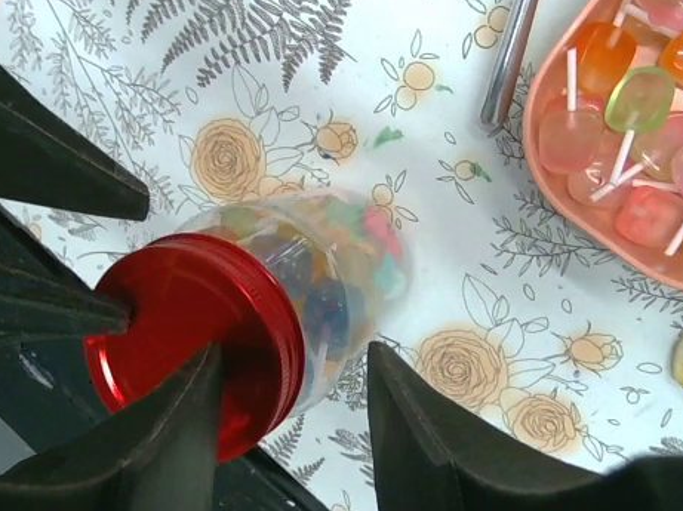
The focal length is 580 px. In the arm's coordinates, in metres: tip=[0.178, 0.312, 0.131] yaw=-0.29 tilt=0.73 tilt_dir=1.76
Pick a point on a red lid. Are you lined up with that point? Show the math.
Red lid: pixel (194, 291)
Going straight down, the gripper lands at: (303, 352)
Error right in the image ≈ -0.025 m
Error up in the image ≈ 0.017 m
Image right, in the arm's axes = (cos(yaw), sin(yaw)) = (cos(-0.29), sin(-0.29)) = (0.958, -0.286)
Image up, in the arm's axes = (-sin(yaw), cos(yaw)) = (0.286, 0.958)
Move = error right * image right + error up * image up = -0.025 * (0.958, -0.286) + 0.017 * (0.286, 0.958) = (-0.019, 0.023) m
New position = tip + move = (0.178, 0.312) + (-0.019, 0.023) = (0.159, 0.335) m
Distance to move = sqrt((-0.019)^2 + 0.023^2) = 0.030 m
Lined up (within 0.02 m)? 0.030 >= 0.02, so no
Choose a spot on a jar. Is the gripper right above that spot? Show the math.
Jar: pixel (288, 280)
Going straight down, the gripper lands at: (303, 352)
Error right in the image ≈ -0.007 m
Error up in the image ≈ 0.017 m
Image right, in the arm's axes = (cos(yaw), sin(yaw)) = (cos(-0.29), sin(-0.29)) = (0.958, -0.286)
Image up, in the arm's axes = (-sin(yaw), cos(yaw)) = (0.286, 0.958)
Move = error right * image right + error up * image up = -0.007 * (0.958, -0.286) + 0.017 * (0.286, 0.958) = (-0.002, 0.018) m
New position = tip + move = (0.178, 0.312) + (-0.002, 0.018) = (0.176, 0.330) m
Distance to move = sqrt((-0.002)^2 + 0.018^2) = 0.018 m
Lined up (within 0.02 m)? 0.018 < 0.02, so yes
